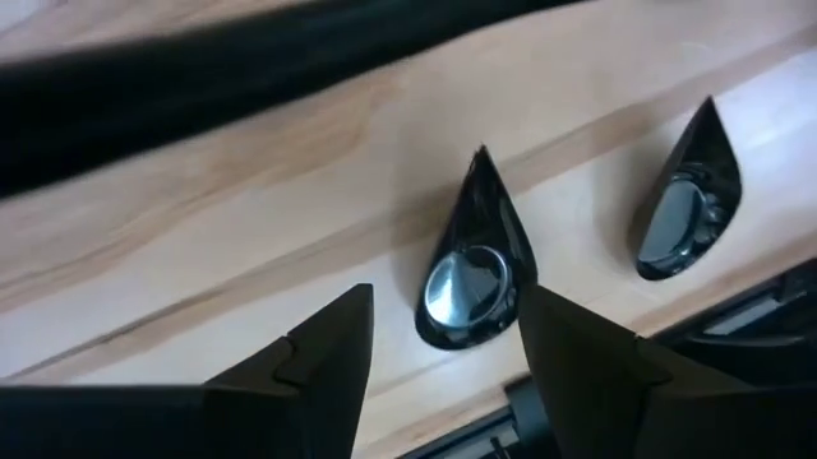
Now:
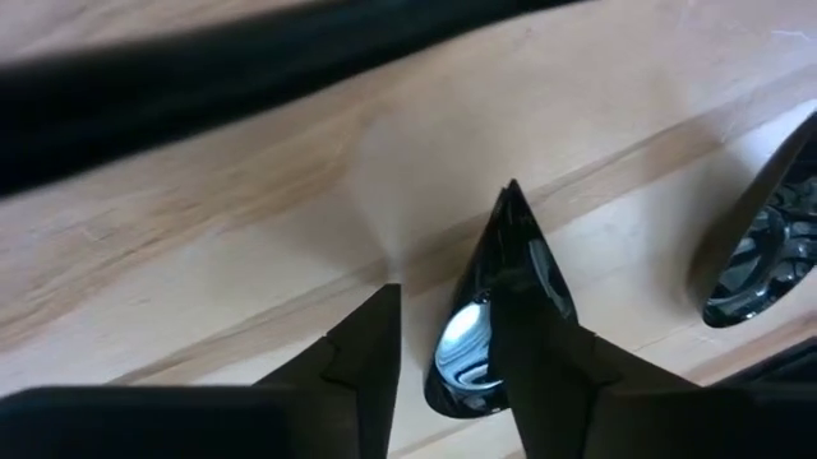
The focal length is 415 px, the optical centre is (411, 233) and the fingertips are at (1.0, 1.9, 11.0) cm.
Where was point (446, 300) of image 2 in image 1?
[434, 250]
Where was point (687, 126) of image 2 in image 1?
[619, 114]
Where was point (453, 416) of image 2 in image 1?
[440, 347]
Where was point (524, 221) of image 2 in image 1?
[494, 186]
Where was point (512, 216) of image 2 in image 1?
[484, 181]
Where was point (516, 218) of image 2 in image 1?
[487, 183]
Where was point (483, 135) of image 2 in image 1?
[465, 115]
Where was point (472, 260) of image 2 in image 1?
[451, 218]
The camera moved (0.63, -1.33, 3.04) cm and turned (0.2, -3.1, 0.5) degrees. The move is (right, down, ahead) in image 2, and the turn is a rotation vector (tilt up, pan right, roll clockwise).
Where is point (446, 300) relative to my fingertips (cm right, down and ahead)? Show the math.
Match in image 1: (434, 250)
Lens distortion: small
Without the rotation = (434, 250) rotated by (-0.2, 3.1, -0.5) degrees = (457, 251)
Disparity in y = 251 - 300 = -49 px
Pixels from centre = 251 - 233 = 18 px
Depth = (focal length × move down - pixels from centre × move ahead) / disparity = (415 × (-1.33) - 18 × 3.04) / (-49) = (-551.95 - 54.72) / (-49) = -606.67 / (-49) = 12.4 cm
Right of the camera = (x - centre x) × depth / focal length = (446 - 411) × 12.4 / 415 = 1.0 cm
Down from the camera = (y - centre y) × depth / focal length = (300 - 233) × 12.4 / 415 = 2.0 cm
From the fingertips = (right, down, depth) - fingertips = (1.0, 2.0, 12.4) - (1.0, 1.9, 11.0) = (0.0, 0.1, 1.4) cm
Is that point where the fingertips would close? maybe
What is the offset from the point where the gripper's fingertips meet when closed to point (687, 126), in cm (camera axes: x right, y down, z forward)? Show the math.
Match in image 1: (619, 114)
Lens distortion: small
Without the rotation = (619, 114) rotated by (-0.2, 3.1, -0.5) degrees = (647, 110)
Disparity in x = 647 - 687 = -40 px
Pixels from centre = 647 - 411 = 236 px
Depth = (focal length × move right - pixels from centre × move ahead) / disparity = (415 × 0.63 - 236 × 3.04) / (-40) = (261.45 - 717.44) / (-40) = -455.99 / (-40) = 11.4 cm
Right of the camera = (x - centre x) × depth / focal length = (687 - 411) × 11.4 / 415 = 7.6 cm
Down from the camera = (y - centre y) × depth / focal length = (126 - 233) × 11.4 / 415 = -2.9 cm
From the fingertips = (right, down, depth) - fingertips = (7.6, -2.9, 11.4) - (1.0, 1.9, 11.0) = (6.6, -4.8, 0.4) cm
Is that point where the fingertips would close? no
